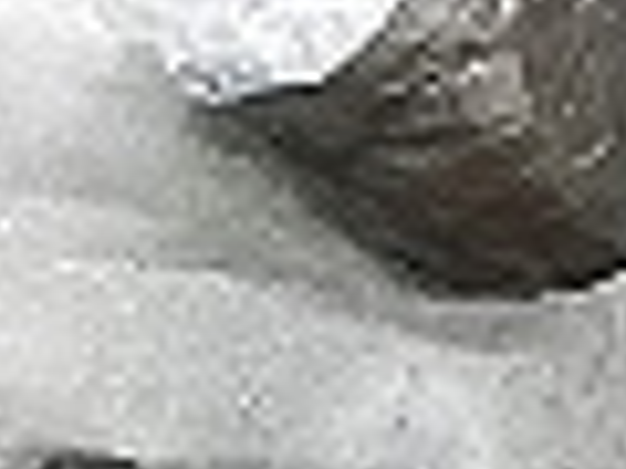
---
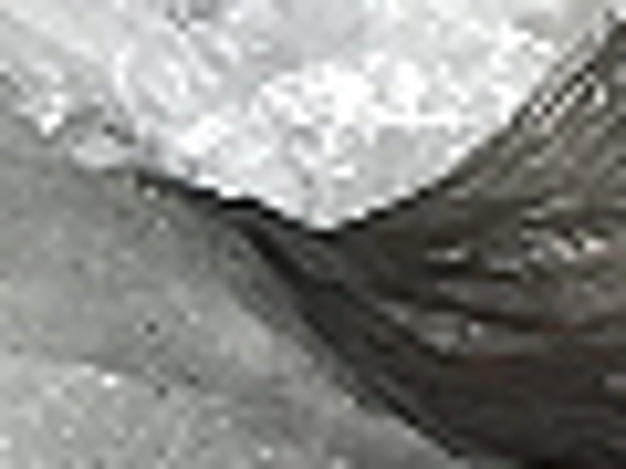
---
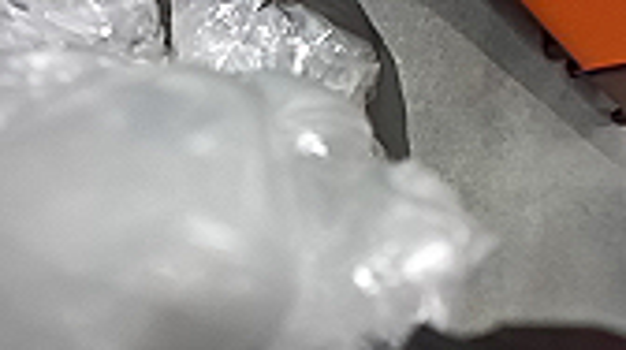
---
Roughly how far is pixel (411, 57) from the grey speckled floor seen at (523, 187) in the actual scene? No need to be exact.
approx. 658 mm
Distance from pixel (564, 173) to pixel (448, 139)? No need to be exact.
approx. 700 mm
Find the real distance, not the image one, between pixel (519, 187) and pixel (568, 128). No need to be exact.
approx. 405 mm
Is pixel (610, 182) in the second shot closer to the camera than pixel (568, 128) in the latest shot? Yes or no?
yes
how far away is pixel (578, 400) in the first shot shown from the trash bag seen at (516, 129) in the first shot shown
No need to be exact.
approx. 322 mm
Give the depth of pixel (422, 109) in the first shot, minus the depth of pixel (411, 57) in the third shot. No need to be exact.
-298 mm
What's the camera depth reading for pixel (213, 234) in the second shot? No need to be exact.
approx. 492 mm
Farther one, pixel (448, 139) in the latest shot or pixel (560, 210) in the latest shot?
pixel (560, 210) in the latest shot
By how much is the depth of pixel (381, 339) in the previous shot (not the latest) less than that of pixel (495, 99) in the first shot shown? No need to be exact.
184 mm
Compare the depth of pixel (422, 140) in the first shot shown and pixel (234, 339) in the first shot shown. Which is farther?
pixel (234, 339) in the first shot shown
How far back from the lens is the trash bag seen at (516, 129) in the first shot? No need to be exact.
approx. 584 mm
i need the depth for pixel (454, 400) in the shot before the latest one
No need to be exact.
approx. 406 mm
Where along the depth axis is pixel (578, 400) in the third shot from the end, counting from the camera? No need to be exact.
approx. 803 mm
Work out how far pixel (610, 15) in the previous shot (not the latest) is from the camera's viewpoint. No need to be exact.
approx. 276 mm
